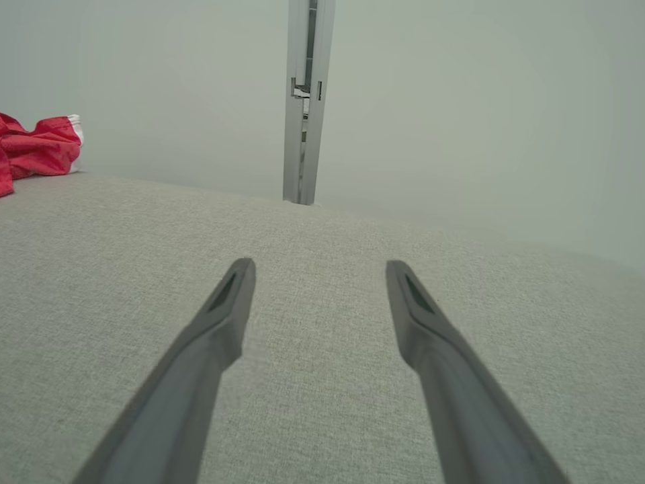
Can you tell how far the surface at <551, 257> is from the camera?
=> approximately 42cm
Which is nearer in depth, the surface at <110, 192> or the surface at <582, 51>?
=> the surface at <110, 192>
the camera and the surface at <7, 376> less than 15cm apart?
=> no
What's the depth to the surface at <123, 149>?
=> approximately 77cm
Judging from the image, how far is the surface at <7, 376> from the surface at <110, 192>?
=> approximately 29cm
